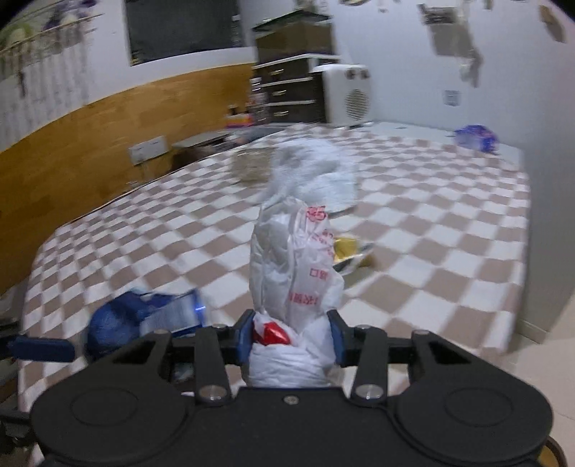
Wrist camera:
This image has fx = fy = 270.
**Question:** From this vantage point, how far off is the spot at pixel (166,208)? Report lengths in inches. No need to be exact.
**Answer:** 18 inches

**Question:** Say whether the spot at pixel (355,257) sits closer to the lens than the spot at pixel (210,371) does. True or false?
**Answer:** False

**Question:** What distance separates the spot at pixel (292,228) from the camera? Report lengths in inches. No need to be exact.
**Answer:** 5 inches

**Question:** How far off is the spot at pixel (355,257) from the spot at pixel (210,371)? Report lengths in inches. No need to be exact.
**Answer:** 7 inches

**Question:** Find which of the spot at pixel (333,193) and the spot at pixel (392,97) lies farther from the camera.
**Answer:** The spot at pixel (392,97)

**Question:** Guess how far the spot at pixel (393,350) is from the lens. Report lengths in inches. No need to be exact.
**Answer:** 3 inches

**Question:** So how far is the spot at pixel (166,208) from the spot at pixel (292,228)? Report lengths in inches. No need to be exact.
**Answer:** 16 inches

